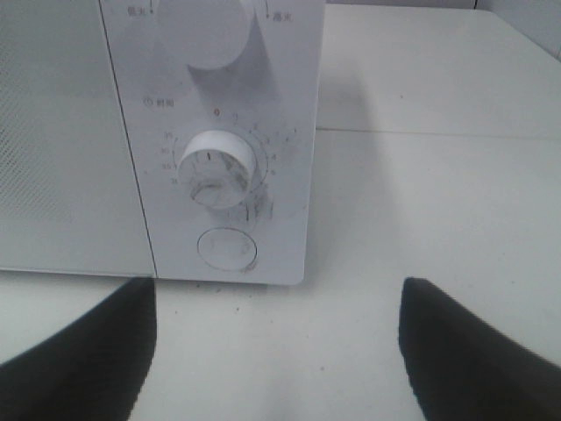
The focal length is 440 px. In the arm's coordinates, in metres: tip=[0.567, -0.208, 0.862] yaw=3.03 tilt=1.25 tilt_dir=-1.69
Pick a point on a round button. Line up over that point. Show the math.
Round button: pixel (226, 249)
Where the gripper would land: below the picture
Gap right in the picture ≈ -0.026 m
Gap up in the picture ≈ 0.109 m
Picture right, in the arm's axes = (cos(yaw), sin(yaw)) = (cos(3.03), sin(3.03)) = (-0.994, 0.111)
Picture up, in the arm's axes = (-sin(yaw), cos(yaw)) = (-0.111, -0.994)
Move = gap right × picture right + gap up × picture up = -0.026 × (-0.994, 0.111) + 0.109 × (-0.111, -0.994) = (0.014, -0.111) m
Goal = tip + move = (0.567, -0.208) + (0.014, -0.111) = (0.581, -0.319) m
Distance to move = √(0.014² + (-0.111)²) = 0.112 m
Already lined up (within 0.02 m)? 0.112 ≥ 0.02, so no
